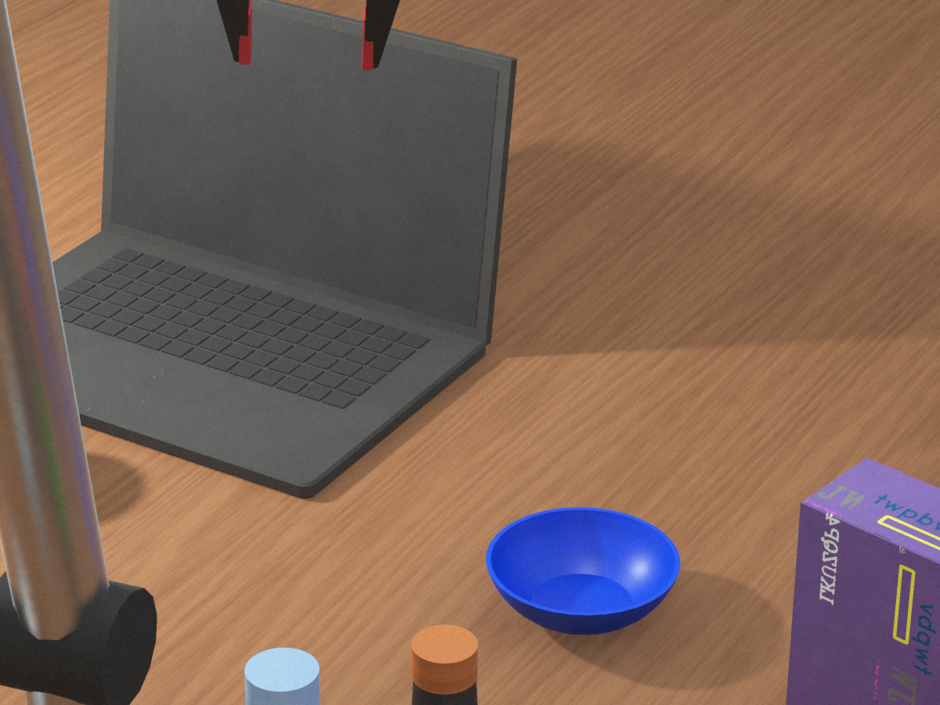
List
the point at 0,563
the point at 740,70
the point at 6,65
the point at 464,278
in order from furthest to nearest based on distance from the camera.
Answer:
the point at 740,70
the point at 464,278
the point at 0,563
the point at 6,65

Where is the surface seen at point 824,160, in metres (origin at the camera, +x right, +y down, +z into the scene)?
(0.281, -0.152, 2.249)

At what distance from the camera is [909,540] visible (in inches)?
54.55

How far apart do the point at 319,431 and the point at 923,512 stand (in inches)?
21.95

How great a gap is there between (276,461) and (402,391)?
0.395 feet

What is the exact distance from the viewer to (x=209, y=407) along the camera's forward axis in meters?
1.886

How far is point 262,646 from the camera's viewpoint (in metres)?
1.669

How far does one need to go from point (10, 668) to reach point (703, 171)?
0.941 m

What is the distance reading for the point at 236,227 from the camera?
2047 millimetres

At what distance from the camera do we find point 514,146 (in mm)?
2269

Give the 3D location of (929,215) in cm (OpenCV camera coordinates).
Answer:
(35.1, -10.5, 216.6)

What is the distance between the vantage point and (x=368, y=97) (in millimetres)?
1956

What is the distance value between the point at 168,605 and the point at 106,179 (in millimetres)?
489

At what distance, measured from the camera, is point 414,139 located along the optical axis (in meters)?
1.946

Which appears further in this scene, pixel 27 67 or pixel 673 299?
pixel 27 67

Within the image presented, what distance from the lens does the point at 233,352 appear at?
76.76 inches

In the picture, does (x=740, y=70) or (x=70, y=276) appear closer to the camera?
(x=70, y=276)
